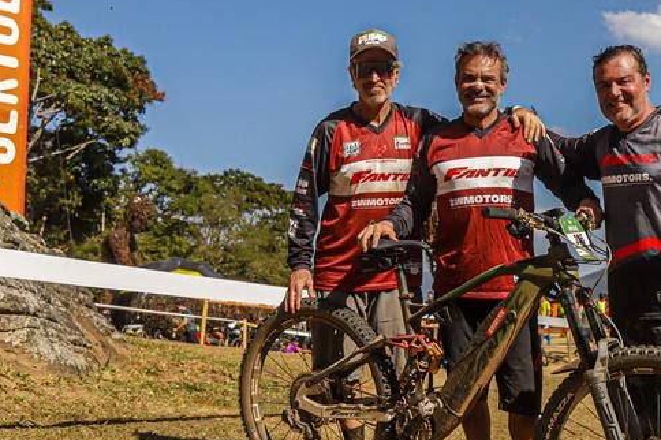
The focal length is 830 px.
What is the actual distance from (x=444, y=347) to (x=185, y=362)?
18.8 ft

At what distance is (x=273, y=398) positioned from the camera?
4.69 m

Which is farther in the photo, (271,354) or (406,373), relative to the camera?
(271,354)

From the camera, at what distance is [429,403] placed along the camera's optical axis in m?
3.77

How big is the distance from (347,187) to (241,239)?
146 ft

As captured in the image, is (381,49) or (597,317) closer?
(597,317)

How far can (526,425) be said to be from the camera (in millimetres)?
3983

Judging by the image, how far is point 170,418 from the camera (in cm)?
621

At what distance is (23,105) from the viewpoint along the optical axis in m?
11.8

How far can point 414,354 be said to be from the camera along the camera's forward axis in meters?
3.98

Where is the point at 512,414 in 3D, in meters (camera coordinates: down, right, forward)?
(0.96, 0.89, 3.98)

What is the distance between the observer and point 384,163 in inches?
179

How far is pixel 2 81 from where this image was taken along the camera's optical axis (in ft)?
37.8

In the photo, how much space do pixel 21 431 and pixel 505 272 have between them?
3.08 metres

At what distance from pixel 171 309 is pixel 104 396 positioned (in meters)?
13.3

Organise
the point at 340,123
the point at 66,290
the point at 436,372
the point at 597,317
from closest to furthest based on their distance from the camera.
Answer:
the point at 597,317, the point at 436,372, the point at 340,123, the point at 66,290

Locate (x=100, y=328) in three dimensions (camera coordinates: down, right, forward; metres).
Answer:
(1.12, -2.32, 9.15)

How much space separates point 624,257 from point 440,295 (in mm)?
999

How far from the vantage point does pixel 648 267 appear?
11.4 feet

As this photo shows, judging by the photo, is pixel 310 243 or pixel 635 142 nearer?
pixel 635 142

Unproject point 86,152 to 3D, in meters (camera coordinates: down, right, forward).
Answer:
(-2.84, -9.92, 36.76)

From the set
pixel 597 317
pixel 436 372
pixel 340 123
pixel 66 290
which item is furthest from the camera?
pixel 66 290

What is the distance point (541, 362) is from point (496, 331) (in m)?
0.71
